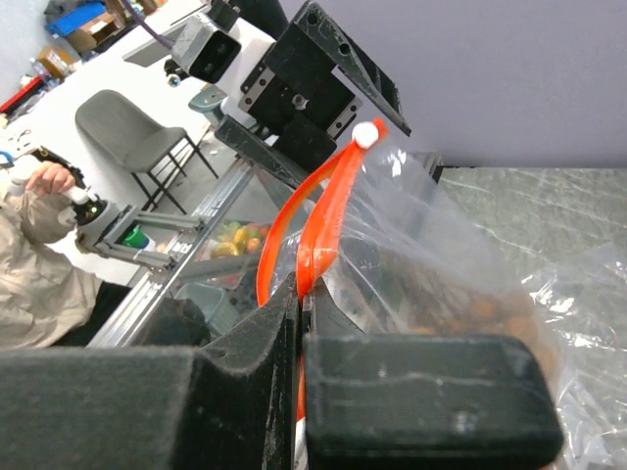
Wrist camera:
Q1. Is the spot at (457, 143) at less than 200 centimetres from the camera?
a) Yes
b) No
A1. a)

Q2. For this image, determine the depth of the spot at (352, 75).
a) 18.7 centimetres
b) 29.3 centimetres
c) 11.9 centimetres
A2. b)

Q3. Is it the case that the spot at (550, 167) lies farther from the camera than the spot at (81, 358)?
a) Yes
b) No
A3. a)

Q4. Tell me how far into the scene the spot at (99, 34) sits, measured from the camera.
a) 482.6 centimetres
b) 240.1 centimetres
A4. b)

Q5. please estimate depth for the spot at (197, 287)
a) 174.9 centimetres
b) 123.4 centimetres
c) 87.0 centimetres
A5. c)

